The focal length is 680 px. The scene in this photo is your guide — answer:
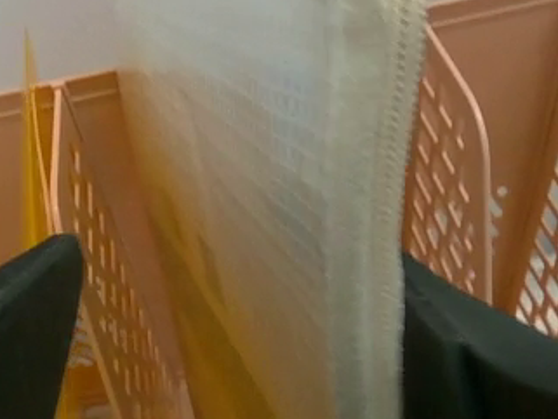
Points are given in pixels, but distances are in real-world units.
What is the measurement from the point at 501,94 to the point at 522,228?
10.6cm

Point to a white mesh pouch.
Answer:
[273, 183]

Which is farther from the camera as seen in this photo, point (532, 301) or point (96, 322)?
point (532, 301)

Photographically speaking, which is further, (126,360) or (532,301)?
(532,301)

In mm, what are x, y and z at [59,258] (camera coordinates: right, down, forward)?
(-43, 9, 131)

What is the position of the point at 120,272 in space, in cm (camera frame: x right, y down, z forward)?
(-7.8, 3.0, 33.1)

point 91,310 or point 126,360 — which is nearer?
point 91,310

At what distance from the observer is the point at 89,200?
0.972 ft

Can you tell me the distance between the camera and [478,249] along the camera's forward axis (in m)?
0.28

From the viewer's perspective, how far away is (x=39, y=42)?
35.7cm

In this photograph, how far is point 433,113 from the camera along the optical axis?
30.4 centimetres

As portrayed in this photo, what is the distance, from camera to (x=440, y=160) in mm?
308

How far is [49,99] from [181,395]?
9.51 inches

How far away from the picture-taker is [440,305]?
0.333 feet

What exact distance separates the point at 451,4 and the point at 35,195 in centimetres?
19.4

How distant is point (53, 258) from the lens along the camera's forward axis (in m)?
0.13

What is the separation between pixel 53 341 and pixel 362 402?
0.214ft

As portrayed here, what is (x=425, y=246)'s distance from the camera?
36.5 cm
